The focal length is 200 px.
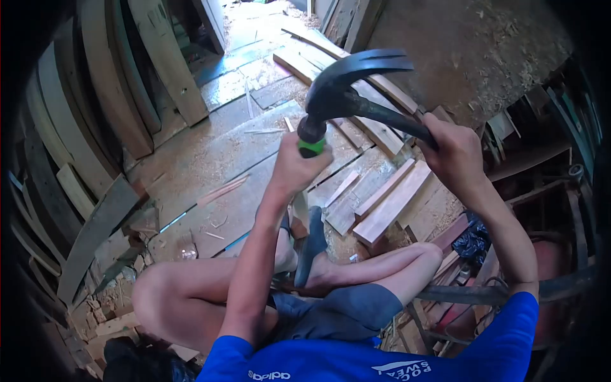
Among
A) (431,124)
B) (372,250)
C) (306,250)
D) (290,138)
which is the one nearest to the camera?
(431,124)

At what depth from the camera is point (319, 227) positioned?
572mm

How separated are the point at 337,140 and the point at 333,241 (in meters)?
0.393

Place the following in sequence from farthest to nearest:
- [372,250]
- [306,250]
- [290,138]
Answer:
[372,250] → [306,250] → [290,138]

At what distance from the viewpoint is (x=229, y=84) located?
0.727 meters

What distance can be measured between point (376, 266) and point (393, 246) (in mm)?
206

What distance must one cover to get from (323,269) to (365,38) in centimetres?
107.9

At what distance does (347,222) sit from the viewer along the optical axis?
0.674 m

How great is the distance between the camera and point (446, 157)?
0.599ft

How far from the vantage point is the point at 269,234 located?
27.9 cm

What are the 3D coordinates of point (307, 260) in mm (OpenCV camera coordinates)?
(-6, 206, 540)

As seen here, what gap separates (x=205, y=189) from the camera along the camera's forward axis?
24.29 inches

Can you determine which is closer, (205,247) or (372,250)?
(205,247)

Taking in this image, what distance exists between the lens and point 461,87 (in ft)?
1.899

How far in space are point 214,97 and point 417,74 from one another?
3.127ft

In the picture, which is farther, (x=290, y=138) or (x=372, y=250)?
(x=372, y=250)

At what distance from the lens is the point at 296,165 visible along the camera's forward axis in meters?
0.247

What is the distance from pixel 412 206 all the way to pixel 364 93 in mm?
540

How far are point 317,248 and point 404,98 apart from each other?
0.767 metres

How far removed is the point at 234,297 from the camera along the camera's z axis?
272 mm

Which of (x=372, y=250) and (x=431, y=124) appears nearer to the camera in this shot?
(x=431, y=124)

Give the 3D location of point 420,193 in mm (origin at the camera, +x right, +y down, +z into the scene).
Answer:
(466, 16, 729)

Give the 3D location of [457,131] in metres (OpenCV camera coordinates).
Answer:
(0.162, -0.064, 0.163)
